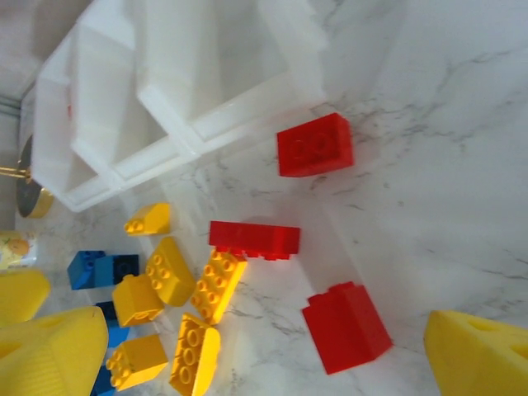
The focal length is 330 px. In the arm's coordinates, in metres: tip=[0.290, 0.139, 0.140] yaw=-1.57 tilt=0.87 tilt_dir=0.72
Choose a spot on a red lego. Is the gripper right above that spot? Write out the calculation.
Red lego: at (347, 329)
Where the gripper would land: (401, 292)
Error right in the image ≈ -0.020 m
Error up in the image ≈ -0.018 m
Image right, in the arm's axes = (cos(yaw), sin(yaw)) = (cos(-1.57), sin(-1.57)) = (0.001, -1.000)
Image up, in the arm's axes = (-sin(yaw), cos(yaw)) = (1.000, 0.001)
Move = error right × image right + error up × image up = -0.020 × (0.001, -1.000) + (-0.018) × (1.000, 0.001) = (-0.018, 0.020) m
Goal = tip + move = (0.290, 0.139) + (-0.018, 0.020) = (0.272, 0.159) m
Distance to move = √((-0.018)² + 0.020²) = 0.027 m
Lined up (within 0.02 m)? 0.027 ≥ 0.02, so no
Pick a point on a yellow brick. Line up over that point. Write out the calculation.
Yellow brick: at (136, 362)
Where the gripper would land: (401, 292)
Error right in the image ≈ -0.227 m
Error up in the image ≈ -0.073 m
Image right, in the arm's axes = (cos(yaw), sin(yaw)) = (cos(-1.57), sin(-1.57)) = (0.001, -1.000)
Image up, in the arm's axes = (-sin(yaw), cos(yaw)) = (1.000, 0.001)
Move = error right × image right + error up × image up = -0.227 × (0.001, -1.000) + (-0.073) × (1.000, 0.001) = (-0.073, 0.227) m
Goal = tip + move = (0.290, 0.139) + (-0.073, 0.227) = (0.217, 0.366) m
Distance to move = √((-0.073)² + 0.227²) = 0.238 m
Lined up to begin with (within 0.02 m)? 0.238 ≥ 0.02, so no
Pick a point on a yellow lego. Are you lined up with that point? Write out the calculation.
Yellow lego: at (199, 338)
Where the gripper would land: (401, 292)
Error right in the image ≈ -0.152 m
Error up in the image ≈ -0.043 m
Image right, in the arm's axes = (cos(yaw), sin(yaw)) = (cos(-1.57), sin(-1.57)) = (0.001, -1.000)
Image up, in the arm's axes = (-sin(yaw), cos(yaw)) = (1.000, 0.001)
Move = error right × image right + error up × image up = -0.152 × (0.001, -1.000) + (-0.043) × (1.000, 0.001) = (-0.043, 0.152) m
Goal = tip + move = (0.290, 0.139) + (-0.043, 0.152) = (0.247, 0.291) m
Distance to move = √((-0.043)² + 0.152²) = 0.158 m
Lined up (within 0.02 m)? 0.158 ≥ 0.02, so no
